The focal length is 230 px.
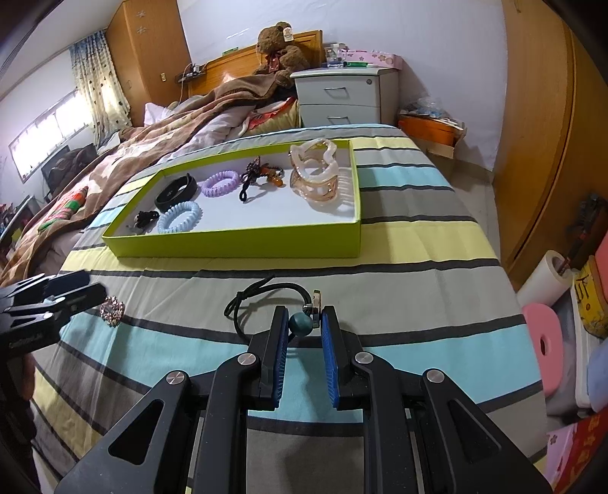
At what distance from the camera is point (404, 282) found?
0.476 feet

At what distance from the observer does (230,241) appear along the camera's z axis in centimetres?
16.5

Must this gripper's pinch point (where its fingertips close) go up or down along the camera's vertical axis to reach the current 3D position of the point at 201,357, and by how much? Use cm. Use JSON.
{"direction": "down", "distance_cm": 2.9}

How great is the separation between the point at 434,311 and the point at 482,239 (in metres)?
0.091

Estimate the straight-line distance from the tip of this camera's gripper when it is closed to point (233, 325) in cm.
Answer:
5.0

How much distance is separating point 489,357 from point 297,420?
118mm

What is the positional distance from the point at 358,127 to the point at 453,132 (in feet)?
2.813

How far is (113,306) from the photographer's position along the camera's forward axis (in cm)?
16.5

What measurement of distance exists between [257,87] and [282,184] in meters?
1.055

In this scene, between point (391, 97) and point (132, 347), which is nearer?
point (132, 347)

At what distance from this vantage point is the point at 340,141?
0.785ft

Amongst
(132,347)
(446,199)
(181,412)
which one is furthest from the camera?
(446,199)

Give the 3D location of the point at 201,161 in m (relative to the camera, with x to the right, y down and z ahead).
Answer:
(-0.137, -0.127, 0.278)

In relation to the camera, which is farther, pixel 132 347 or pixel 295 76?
pixel 295 76

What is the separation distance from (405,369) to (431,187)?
186 millimetres

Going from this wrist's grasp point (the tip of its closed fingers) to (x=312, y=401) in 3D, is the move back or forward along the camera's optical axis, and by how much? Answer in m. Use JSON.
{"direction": "back", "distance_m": 0.024}

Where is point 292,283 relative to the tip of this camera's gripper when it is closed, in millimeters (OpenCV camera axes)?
(-7, -18, 25)

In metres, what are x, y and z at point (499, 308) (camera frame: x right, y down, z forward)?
(0.135, 0.037, 0.115)

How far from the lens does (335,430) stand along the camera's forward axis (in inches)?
3.65

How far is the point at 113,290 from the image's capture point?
0.182 metres

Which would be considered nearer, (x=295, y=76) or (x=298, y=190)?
(x=298, y=190)

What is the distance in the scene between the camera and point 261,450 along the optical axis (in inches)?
3.48

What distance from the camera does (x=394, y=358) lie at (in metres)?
0.114

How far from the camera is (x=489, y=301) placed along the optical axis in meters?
0.121

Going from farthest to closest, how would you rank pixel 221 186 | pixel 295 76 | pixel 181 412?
pixel 295 76 → pixel 221 186 → pixel 181 412

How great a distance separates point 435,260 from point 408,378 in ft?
0.361

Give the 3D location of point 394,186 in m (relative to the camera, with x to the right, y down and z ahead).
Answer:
(0.094, -0.071, 0.220)
